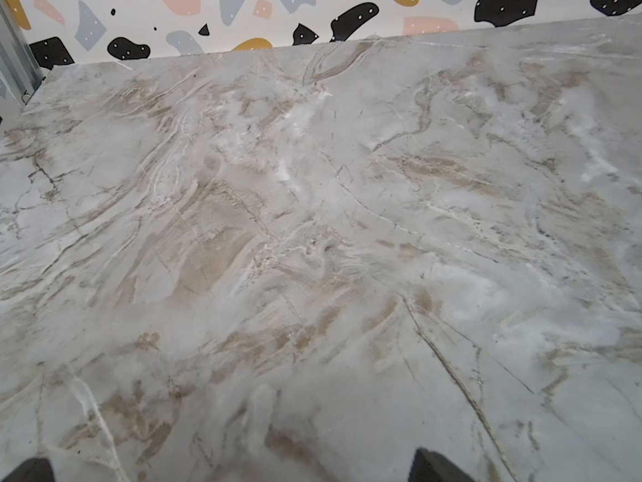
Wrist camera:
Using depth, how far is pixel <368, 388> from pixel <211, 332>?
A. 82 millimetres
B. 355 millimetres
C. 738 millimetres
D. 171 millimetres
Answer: A.
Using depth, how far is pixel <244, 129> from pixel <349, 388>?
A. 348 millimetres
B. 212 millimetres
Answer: B.
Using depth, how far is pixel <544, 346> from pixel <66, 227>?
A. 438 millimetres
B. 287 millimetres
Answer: B.
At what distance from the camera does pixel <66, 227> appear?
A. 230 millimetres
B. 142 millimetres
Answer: A.
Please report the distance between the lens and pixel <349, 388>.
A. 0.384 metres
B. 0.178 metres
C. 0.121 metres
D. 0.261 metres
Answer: B.
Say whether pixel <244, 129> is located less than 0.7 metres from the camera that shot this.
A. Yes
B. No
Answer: A.
